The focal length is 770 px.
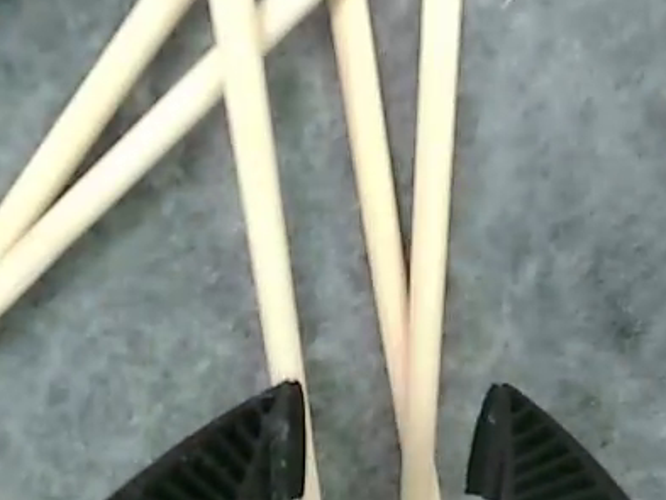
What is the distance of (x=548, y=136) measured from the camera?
0.137 meters

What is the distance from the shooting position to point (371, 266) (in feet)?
0.447

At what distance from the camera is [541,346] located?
0.489 feet

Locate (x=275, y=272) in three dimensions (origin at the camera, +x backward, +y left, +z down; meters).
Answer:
(-0.129, 0.010, 0.004)

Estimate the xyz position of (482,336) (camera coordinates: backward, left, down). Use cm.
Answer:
(-14.6, -2.9, 1.7)

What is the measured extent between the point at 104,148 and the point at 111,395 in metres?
0.044

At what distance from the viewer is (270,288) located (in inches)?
5.14

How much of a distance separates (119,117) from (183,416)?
0.054 m

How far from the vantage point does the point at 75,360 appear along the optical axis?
13.2 cm

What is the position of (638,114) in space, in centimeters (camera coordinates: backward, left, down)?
(-14.0, -5.5, -2.4)

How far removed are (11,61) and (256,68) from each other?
0.116ft

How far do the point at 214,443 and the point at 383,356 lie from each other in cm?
4.3

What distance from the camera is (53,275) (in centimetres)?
12.7

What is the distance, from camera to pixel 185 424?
0.462 feet

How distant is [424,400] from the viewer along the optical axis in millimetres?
143

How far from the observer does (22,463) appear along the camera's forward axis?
13.7cm

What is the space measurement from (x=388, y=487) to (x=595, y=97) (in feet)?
0.276

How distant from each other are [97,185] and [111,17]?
0.025 meters
